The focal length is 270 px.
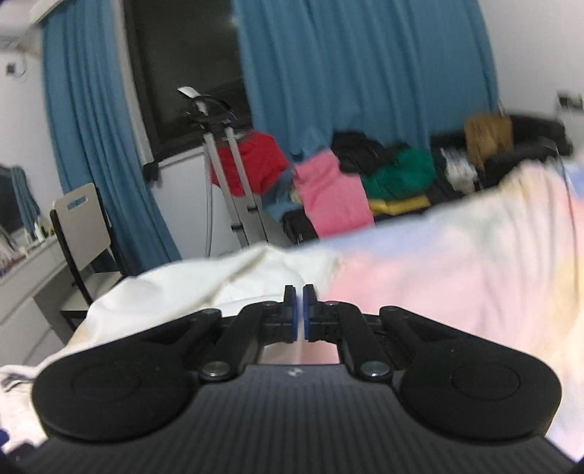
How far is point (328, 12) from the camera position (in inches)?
47.71

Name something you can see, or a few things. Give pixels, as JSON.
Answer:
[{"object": "white garment", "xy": [226, 287]}]

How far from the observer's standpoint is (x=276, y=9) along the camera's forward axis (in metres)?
1.175

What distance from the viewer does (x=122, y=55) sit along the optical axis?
4.233 ft

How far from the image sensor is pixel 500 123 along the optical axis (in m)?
1.104

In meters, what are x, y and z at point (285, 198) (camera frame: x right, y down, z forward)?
(-0.073, -0.177, 1.431)

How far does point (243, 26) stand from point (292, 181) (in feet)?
3.161

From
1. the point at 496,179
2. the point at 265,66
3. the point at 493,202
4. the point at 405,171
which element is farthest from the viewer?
the point at 265,66

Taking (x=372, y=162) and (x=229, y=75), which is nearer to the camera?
(x=372, y=162)

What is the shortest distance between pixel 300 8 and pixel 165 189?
56.75 inches

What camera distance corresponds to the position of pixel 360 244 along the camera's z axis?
21.02 inches

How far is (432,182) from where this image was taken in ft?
3.407

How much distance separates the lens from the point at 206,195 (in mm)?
1694

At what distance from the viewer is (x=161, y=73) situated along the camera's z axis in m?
1.448

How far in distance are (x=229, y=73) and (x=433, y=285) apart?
5.419ft

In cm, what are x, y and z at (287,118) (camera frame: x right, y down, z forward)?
(-6.7, -63.9, 144.9)

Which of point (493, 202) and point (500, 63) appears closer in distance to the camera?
point (493, 202)

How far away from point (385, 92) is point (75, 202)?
1812 mm
